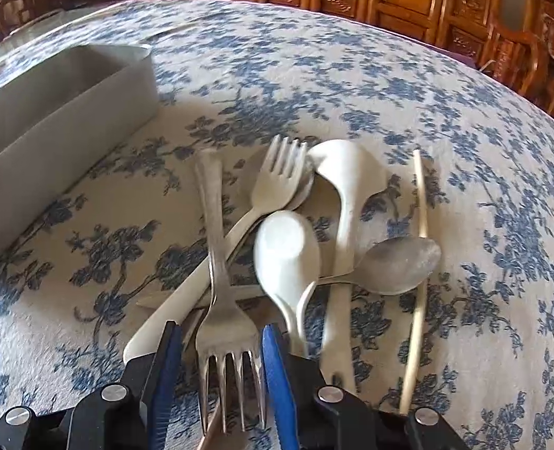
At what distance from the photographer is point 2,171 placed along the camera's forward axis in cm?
12.5

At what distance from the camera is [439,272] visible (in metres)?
0.169

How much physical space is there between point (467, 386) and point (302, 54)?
37.3 centimetres

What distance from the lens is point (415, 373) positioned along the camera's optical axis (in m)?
0.126

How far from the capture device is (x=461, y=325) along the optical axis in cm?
14.8

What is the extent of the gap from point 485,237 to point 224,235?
0.176m

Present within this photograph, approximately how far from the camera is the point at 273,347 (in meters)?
0.102

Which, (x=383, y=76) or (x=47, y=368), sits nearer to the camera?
(x=47, y=368)

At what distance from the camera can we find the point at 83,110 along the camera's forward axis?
6.59 inches

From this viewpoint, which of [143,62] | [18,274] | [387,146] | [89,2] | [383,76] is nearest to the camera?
[18,274]

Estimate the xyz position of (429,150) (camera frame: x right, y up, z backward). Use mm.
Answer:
(132, 64, -249)

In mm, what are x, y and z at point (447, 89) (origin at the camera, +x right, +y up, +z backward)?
(234, 183, -364)

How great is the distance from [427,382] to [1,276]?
0.233 meters

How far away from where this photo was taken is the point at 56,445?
4.9 cm

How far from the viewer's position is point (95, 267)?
14.6cm

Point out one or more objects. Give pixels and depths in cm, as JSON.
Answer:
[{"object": "larger white ladle spoon", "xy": [349, 172], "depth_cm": 17.7}, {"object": "metal spoon", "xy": [402, 257], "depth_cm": 14.5}, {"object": "blue floral tablecloth", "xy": [487, 136], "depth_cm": 29.4}, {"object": "white plastic fork", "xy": [276, 178], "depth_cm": 18.6}, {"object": "metal fork", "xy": [223, 299], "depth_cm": 13.6}]

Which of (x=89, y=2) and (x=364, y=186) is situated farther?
(x=89, y=2)

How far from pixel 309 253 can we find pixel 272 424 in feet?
0.242
